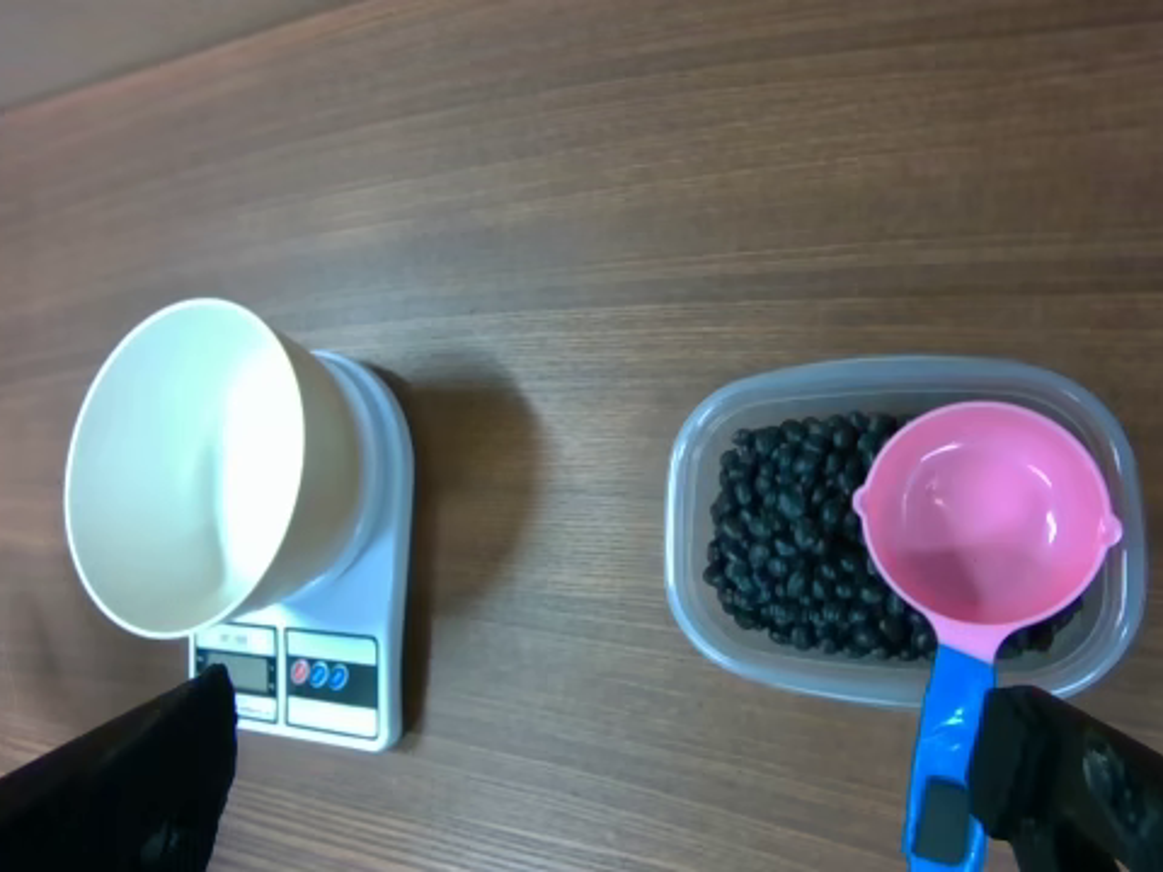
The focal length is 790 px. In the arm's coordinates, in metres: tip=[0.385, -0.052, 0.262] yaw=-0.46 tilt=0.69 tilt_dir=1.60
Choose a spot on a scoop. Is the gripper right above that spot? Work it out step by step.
Scoop: at (982, 497)
Where the gripper would land: (828, 620)
Gap right in the picture ~ 0.055 m
Gap up in the picture ~ 0.044 m
Picture right, in the arm's axes = (cos(yaw), sin(yaw)) = (cos(-0.46), sin(-0.46)) = (0.896, -0.444)
Picture up, in the arm's axes = (-sin(yaw), cos(yaw)) = (0.444, 0.896)
Move = gap right * picture right + gap up * picture up = 0.055 * (0.896, -0.444) + 0.044 * (0.444, 0.896) = (0.069, 0.015) m
Target = tip + move = (0.385, -0.052) + (0.069, 0.015) = (0.454, -0.037) m
Distance to move = sqrt(0.069**2 + 0.015**2) = 0.071 m
Lined up (within 0.02 m)? 0.071 >= 0.02, so no
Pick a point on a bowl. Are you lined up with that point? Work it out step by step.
Bowl: at (902, 386)
Where the gripper would land: (828, 620)
Gap right in the picture ~ 0.031 m
Gap up in the picture ~ 0.084 m
Picture right, in the arm's axes = (cos(yaw), sin(yaw)) = (cos(-0.46), sin(-0.46)) = (0.896, -0.444)
Picture up, in the arm's axes = (-sin(yaw), cos(yaw)) = (0.444, 0.896)
Move = gap right * picture right + gap up * picture up = 0.031 * (0.896, -0.444) + 0.084 * (0.444, 0.896) = (0.065, 0.062) m
Target = tip + move = (0.385, -0.052) + (0.065, 0.062) = (0.450, 0.010) m
Distance to move = sqrt(0.065**2 + 0.062**2) = 0.090 m
Lined up (within 0.02 m)? 0.090 >= 0.02, so no
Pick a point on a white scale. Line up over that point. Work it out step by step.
White scale: at (311, 652)
Where the gripper would land: (828, 620)
Gap right in the picture ~ -0.285 m
Gap up in the picture ~ -0.028 m
Picture right, in the arm's axes = (cos(yaw), sin(yaw)) = (cos(-0.46), sin(-0.46)) = (0.896, -0.444)
Picture up, in the arm's axes = (-sin(yaw), cos(yaw)) = (0.444, 0.896)
Move = gap right * picture right + gap up * picture up = -0.285 * (0.896, -0.444) + (-0.028) * (0.444, 0.896) = (-0.268, 0.101) m
Target = tip + move = (0.385, -0.052) + (-0.268, 0.101) = (0.117, 0.049) m
Distance to move = sqrt((-0.268)**2 + 0.101**2) = 0.286 m
Already lined up (within 0.02 m)? 0.286 >= 0.02, so no
